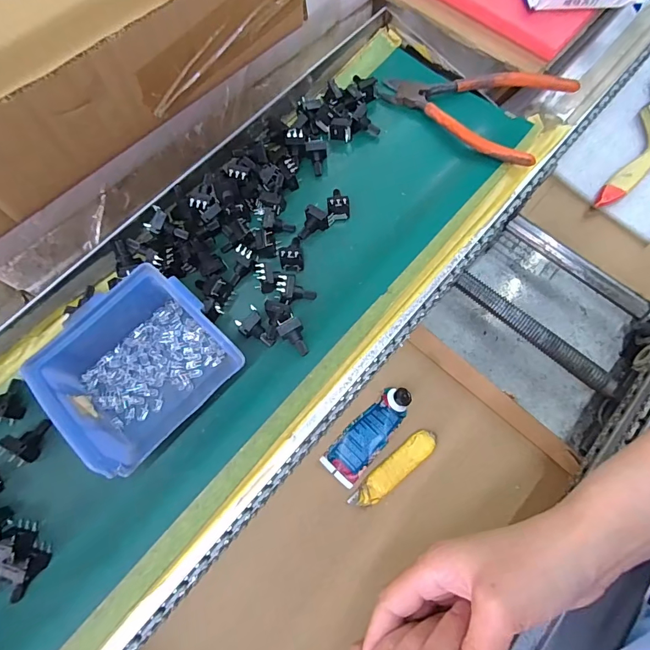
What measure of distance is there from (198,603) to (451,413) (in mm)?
270

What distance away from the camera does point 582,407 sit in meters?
0.379

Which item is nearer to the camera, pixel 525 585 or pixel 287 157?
pixel 525 585

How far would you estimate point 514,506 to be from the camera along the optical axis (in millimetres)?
352

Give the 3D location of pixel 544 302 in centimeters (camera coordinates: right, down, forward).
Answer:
(23.2, -2.5, 41.7)

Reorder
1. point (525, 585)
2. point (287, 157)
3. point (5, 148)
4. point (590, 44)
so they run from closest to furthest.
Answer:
point (525, 585), point (5, 148), point (287, 157), point (590, 44)

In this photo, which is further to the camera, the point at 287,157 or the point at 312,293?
the point at 287,157

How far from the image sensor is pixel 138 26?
9.06 inches

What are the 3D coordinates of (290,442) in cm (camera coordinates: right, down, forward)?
(-2.3, 7.9, 27.8)

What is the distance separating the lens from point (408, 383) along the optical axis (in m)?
0.387

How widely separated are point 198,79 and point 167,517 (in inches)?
11.75

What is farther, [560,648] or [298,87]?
[298,87]

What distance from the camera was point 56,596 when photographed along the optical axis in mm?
260

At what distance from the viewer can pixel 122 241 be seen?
0.308m

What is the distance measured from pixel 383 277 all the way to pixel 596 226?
295 millimetres

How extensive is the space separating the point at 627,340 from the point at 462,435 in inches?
7.77

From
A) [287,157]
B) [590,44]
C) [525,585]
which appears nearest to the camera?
[525,585]

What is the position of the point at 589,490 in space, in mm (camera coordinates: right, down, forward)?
(145, 90, 216)

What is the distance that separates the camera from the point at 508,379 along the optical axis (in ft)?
1.283

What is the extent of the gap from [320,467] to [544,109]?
1.249ft

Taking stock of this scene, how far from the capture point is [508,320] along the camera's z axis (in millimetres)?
378

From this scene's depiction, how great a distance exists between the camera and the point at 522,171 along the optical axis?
33.2cm

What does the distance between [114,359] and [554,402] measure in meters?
0.385
